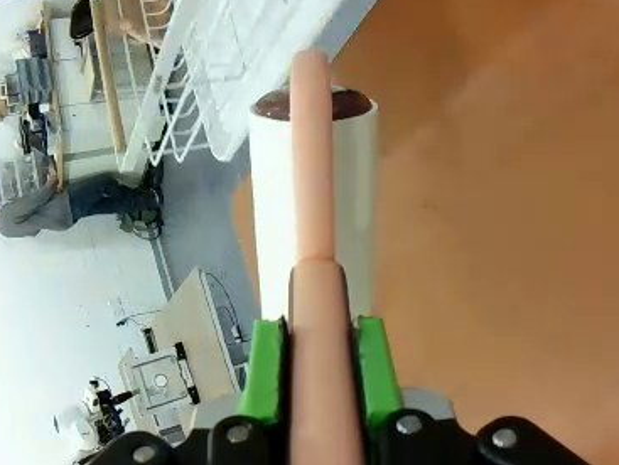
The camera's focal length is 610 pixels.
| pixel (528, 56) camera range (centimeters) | 44.9 |
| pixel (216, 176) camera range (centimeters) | 396.3 |
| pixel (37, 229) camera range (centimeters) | 497.6 |
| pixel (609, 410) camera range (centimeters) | 44.3 |
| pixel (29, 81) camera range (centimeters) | 472.7 |
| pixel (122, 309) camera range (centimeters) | 543.9 |
